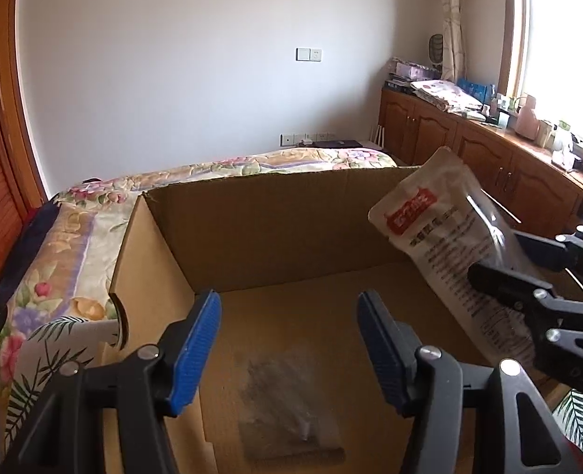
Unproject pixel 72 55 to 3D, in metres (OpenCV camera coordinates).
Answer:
(-1.307, -1.057, 1.075)

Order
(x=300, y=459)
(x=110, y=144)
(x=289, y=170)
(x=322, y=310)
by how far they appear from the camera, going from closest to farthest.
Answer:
(x=300, y=459) → (x=322, y=310) → (x=289, y=170) → (x=110, y=144)

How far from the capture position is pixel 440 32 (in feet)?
5.050

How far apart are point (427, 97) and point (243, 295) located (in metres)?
1.655

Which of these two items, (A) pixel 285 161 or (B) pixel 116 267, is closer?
(B) pixel 116 267

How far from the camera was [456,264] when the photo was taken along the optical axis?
0.481 feet

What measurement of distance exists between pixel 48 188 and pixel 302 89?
1946 millimetres

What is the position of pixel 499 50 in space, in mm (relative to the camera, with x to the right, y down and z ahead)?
(1276, -1109, 1125)

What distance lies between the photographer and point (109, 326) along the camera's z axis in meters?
0.238

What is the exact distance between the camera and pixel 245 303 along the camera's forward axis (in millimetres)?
276

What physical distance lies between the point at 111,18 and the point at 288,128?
140.1 centimetres

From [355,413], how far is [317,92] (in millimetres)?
1909

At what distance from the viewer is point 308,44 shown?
4.998ft

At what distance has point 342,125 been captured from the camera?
6.394 feet

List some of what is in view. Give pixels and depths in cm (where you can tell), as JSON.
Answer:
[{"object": "small clear packet", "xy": [292, 407]}, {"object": "open cardboard box", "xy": [273, 229], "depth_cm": 25.4}, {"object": "floral bedspread", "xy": [71, 248], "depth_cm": 61.8}, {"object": "pouch", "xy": [446, 229], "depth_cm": 15.3}]

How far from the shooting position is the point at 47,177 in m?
1.456

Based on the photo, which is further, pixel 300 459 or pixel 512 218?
pixel 512 218

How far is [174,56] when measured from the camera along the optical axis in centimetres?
133.9
